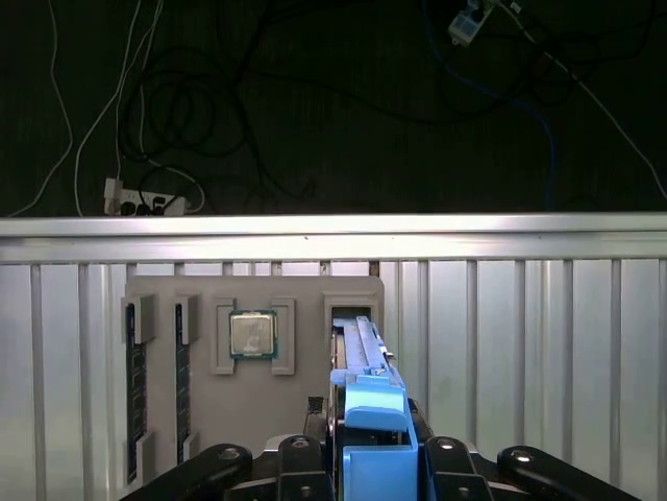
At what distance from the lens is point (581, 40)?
1161mm

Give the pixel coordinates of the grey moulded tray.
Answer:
(302, 401)

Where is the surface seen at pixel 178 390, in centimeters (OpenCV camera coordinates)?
(-11.6, 10.1, 30.7)

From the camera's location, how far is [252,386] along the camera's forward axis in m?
0.329

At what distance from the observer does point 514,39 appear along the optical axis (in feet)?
3.801

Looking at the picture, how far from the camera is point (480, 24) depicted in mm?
1145

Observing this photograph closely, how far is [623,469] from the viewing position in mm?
340

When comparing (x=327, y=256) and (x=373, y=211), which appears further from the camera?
(x=373, y=211)

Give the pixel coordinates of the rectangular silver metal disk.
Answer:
[360,350]

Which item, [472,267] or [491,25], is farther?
[491,25]

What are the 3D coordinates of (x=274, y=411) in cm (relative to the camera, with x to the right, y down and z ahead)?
(-4.7, 12.5, 33.0)

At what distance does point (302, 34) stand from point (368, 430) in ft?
4.065

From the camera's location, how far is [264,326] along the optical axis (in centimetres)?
31.6

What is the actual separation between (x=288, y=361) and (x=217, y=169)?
0.957m

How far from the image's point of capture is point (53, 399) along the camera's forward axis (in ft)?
1.106

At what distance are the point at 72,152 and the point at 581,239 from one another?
4.284 feet

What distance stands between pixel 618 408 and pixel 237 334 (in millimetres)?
320

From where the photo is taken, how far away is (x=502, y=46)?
1.160 m
